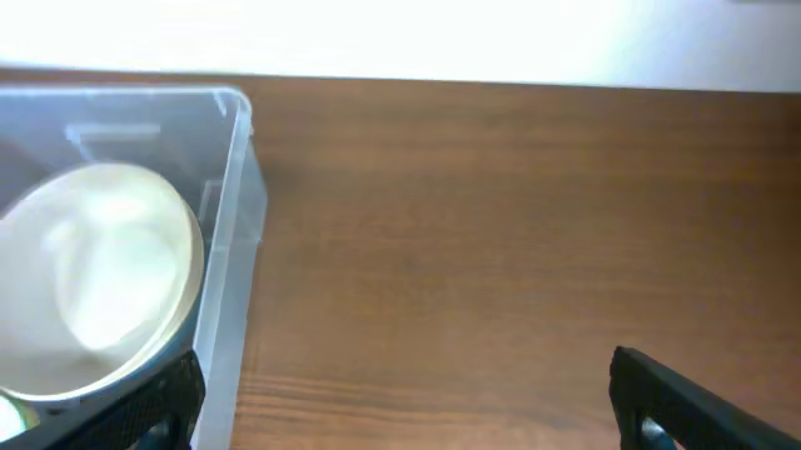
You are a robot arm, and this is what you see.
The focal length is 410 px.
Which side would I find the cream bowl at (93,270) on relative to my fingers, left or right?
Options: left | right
left

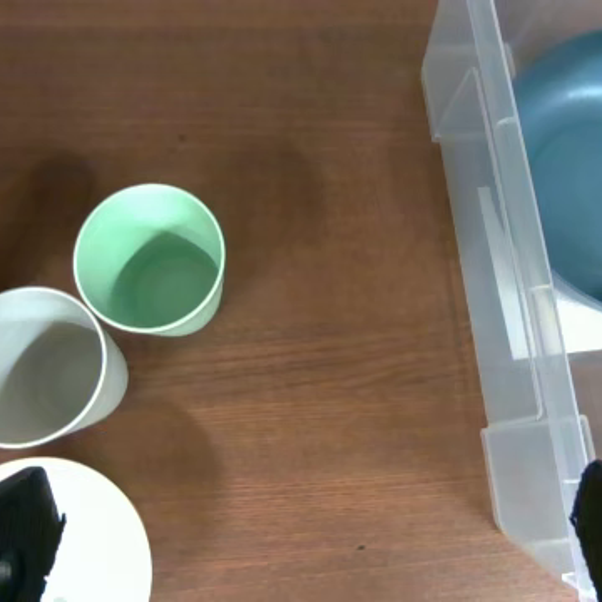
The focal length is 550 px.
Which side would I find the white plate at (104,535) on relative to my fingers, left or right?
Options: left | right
left

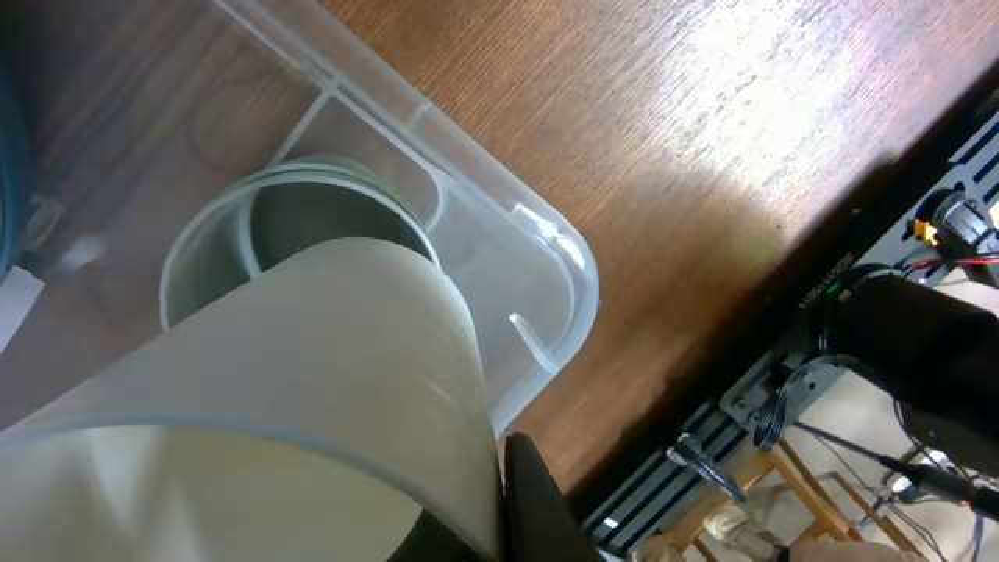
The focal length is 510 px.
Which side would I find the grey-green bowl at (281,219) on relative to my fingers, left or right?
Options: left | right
left

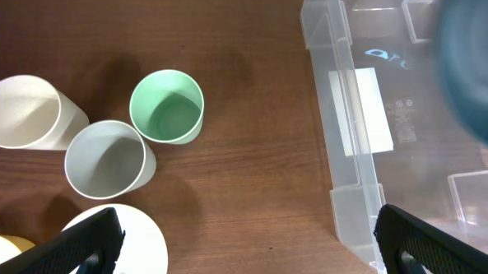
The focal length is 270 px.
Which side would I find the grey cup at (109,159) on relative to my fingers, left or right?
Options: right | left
left

